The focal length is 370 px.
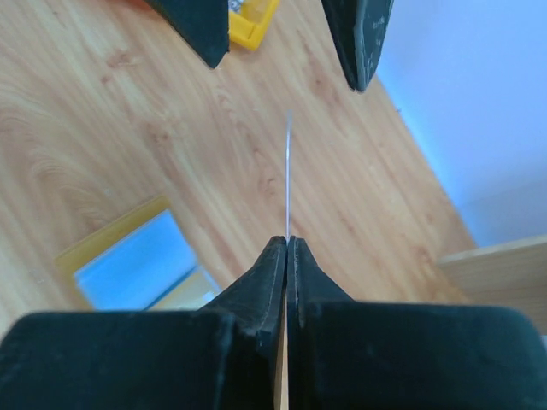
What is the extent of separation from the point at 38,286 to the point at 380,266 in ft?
1.299

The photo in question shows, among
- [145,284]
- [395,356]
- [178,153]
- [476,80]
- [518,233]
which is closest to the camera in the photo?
[395,356]

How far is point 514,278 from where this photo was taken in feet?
1.668

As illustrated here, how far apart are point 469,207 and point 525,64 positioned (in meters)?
0.258

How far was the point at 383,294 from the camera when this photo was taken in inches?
19.31

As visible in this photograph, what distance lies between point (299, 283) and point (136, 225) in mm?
248

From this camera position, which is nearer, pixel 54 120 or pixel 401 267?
pixel 54 120

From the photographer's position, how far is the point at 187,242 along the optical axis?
36.3cm

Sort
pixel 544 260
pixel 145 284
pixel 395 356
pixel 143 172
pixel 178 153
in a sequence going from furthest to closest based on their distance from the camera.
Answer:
pixel 544 260 > pixel 178 153 > pixel 143 172 > pixel 145 284 > pixel 395 356

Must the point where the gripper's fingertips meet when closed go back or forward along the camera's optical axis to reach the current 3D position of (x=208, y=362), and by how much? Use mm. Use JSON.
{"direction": "back", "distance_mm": 117}

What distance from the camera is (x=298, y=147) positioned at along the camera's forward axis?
1.591ft

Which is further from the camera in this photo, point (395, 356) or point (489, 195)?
point (489, 195)

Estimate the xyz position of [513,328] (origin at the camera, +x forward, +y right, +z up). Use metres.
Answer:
(0.032, 0.022, -0.011)

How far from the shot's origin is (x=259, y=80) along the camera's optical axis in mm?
481

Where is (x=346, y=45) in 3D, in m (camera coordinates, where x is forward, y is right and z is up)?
(0.106, 0.022, 0.047)

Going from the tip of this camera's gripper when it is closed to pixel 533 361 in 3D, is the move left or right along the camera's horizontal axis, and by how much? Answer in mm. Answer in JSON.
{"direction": "right", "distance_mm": 23}

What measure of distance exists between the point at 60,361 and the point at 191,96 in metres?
0.414

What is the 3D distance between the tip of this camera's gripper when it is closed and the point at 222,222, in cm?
24.6

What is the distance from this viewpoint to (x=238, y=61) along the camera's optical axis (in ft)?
1.543

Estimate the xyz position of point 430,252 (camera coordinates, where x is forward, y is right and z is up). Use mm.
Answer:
(578, 251, -76)

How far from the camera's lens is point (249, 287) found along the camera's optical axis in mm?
93

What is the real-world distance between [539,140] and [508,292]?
0.778 feet

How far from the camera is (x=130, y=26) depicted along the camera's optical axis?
39.8cm

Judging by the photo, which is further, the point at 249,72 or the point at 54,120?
the point at 249,72

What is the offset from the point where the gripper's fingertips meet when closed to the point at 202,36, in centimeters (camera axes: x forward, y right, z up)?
(0.1, -2.8, 8.7)

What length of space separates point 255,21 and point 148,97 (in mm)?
168

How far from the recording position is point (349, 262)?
47.4cm
